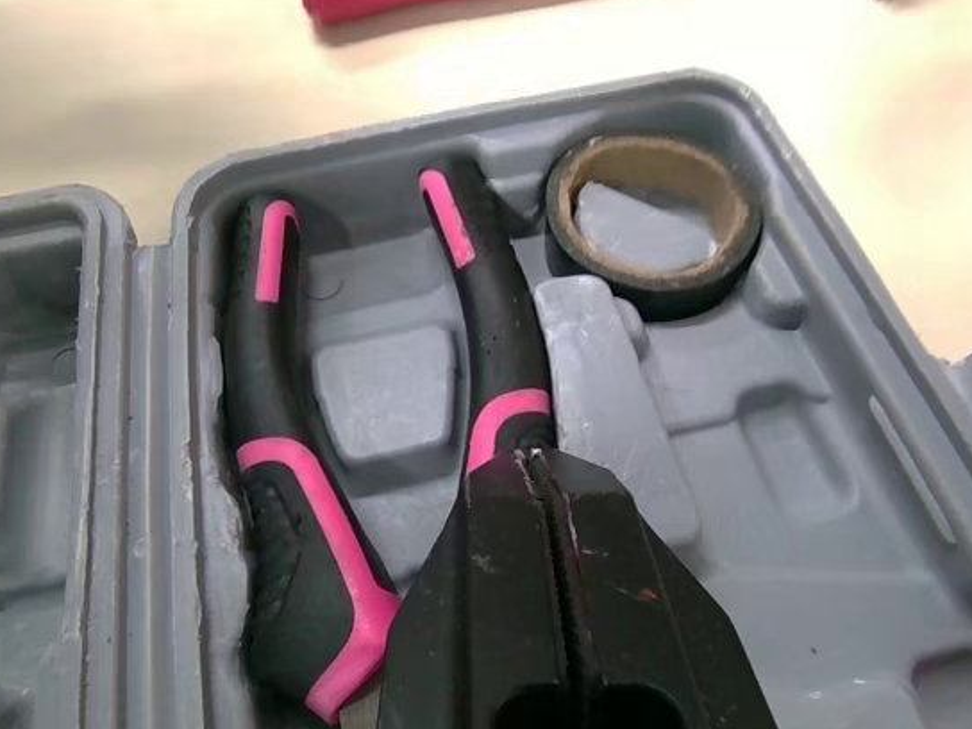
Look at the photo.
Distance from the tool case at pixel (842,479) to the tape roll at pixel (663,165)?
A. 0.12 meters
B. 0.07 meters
B
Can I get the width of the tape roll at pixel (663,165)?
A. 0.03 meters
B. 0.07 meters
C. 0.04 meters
C
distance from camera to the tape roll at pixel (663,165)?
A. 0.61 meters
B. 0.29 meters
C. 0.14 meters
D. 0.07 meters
C
